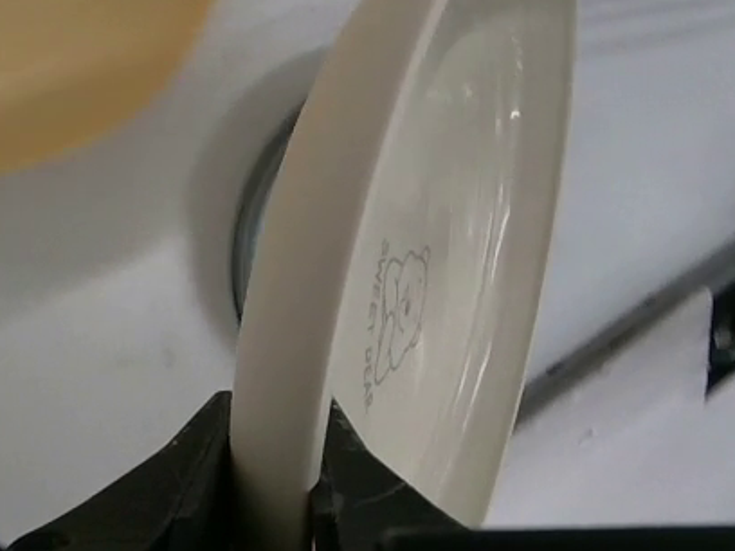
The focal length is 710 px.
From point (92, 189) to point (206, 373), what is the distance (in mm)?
111

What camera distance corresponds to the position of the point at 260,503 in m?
0.094

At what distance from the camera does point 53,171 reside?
0.278m

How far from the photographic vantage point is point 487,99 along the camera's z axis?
218 mm

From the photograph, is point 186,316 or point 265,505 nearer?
point 265,505

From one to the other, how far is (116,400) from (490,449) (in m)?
0.181

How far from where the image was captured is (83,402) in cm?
31.3

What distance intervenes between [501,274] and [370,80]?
16.2 cm

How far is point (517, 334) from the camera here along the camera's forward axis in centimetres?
25.2

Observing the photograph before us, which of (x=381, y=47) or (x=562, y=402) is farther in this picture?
(x=562, y=402)

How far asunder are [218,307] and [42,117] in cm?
12.5

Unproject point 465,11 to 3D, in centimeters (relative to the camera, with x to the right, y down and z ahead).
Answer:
(2.4, -6.6, 18.5)

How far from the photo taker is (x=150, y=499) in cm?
8.4

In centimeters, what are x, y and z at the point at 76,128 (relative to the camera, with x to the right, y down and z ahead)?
(-10.8, -5.5, 25.7)

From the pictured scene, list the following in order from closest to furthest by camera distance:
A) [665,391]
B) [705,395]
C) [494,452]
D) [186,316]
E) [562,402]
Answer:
[494,452]
[186,316]
[562,402]
[665,391]
[705,395]

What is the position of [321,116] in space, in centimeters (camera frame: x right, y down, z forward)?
(-0.7, -2.2, 10.0)

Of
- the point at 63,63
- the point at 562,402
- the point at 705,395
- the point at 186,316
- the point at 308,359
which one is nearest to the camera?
the point at 308,359

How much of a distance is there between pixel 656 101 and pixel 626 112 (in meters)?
0.034

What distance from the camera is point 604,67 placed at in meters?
0.476

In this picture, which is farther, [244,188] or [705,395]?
[705,395]

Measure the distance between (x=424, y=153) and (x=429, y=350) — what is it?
0.191 feet

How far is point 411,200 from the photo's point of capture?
180mm

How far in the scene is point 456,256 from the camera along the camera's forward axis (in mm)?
220
